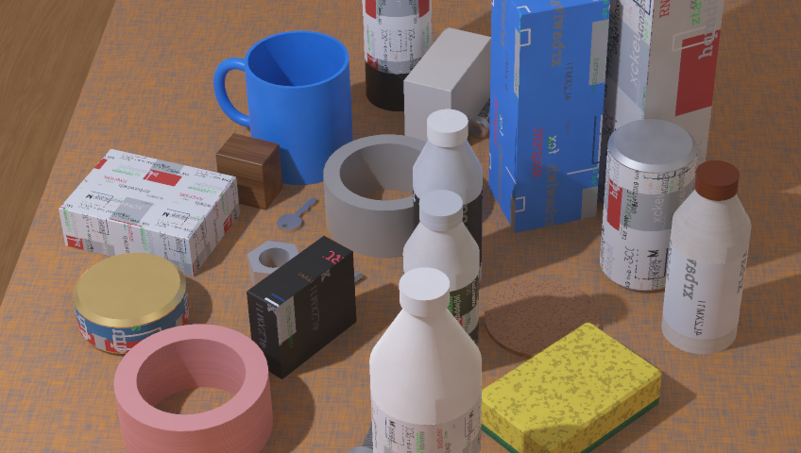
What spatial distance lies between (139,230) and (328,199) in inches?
5.94

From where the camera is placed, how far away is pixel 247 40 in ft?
5.25

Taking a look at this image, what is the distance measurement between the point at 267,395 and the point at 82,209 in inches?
10.30

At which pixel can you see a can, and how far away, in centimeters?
(129, 300), 125.7 centimeters

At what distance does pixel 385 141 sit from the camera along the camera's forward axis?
1386mm

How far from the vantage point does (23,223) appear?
2.81 metres

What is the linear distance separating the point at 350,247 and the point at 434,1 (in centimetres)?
38.7

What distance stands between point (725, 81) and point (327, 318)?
1.602ft

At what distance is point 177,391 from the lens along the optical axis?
48.42 inches

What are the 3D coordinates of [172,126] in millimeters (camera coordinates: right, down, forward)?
(-201, -88, 1491)

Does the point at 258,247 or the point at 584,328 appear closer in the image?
the point at 584,328

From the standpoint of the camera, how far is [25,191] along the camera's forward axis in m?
2.87

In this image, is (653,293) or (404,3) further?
(404,3)

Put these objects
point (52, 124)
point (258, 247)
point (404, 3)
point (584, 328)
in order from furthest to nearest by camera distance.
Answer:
point (52, 124) → point (404, 3) → point (258, 247) → point (584, 328)

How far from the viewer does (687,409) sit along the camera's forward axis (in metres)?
1.21

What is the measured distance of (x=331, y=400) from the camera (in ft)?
4.00

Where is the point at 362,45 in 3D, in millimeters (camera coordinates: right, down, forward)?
(-36, -170, 1588)

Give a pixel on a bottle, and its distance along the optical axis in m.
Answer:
(707,262), 1.196 m

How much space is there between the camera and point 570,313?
1282 mm
